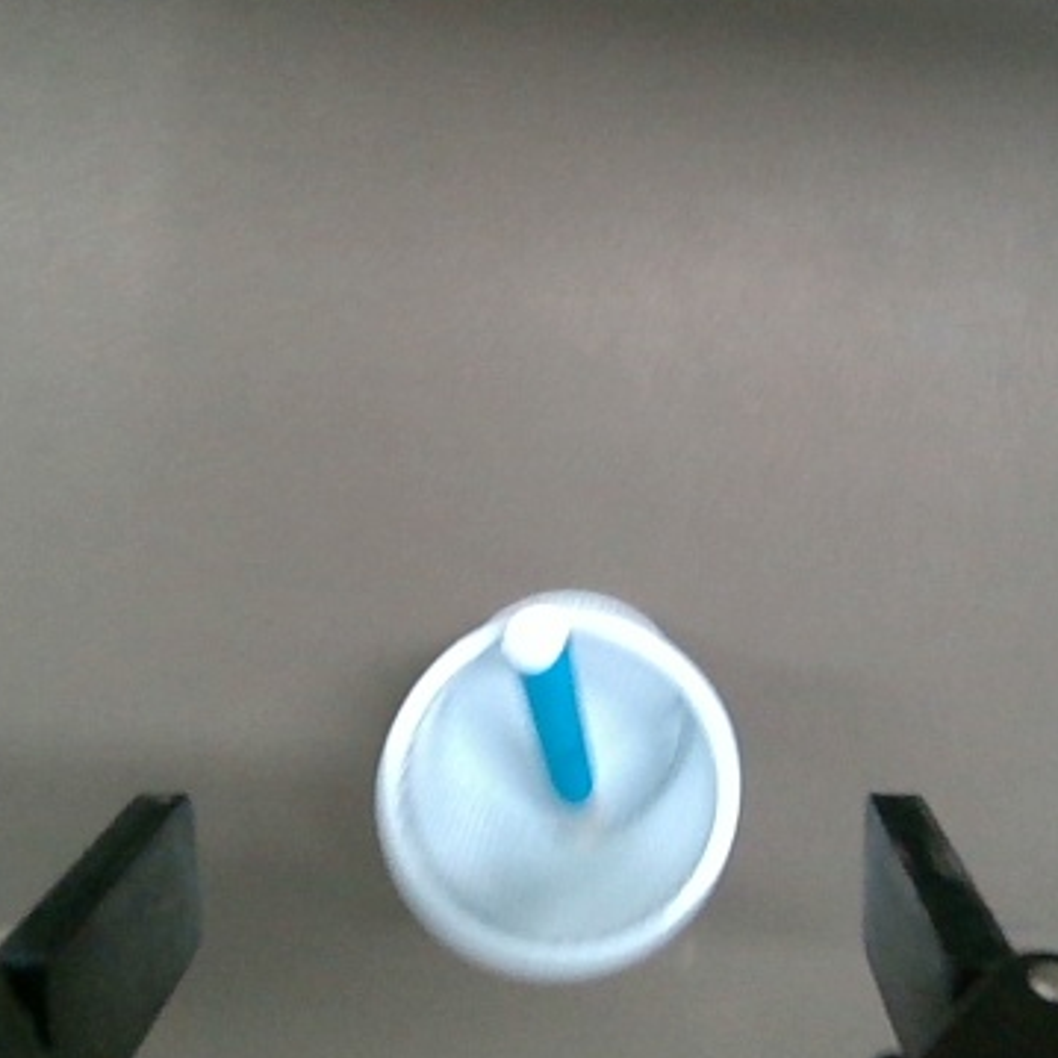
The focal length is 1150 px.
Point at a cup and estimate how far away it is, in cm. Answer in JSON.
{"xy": [635, 885], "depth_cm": 31.9}
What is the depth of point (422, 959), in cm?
37.9
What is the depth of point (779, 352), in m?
0.394
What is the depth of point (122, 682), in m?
0.381
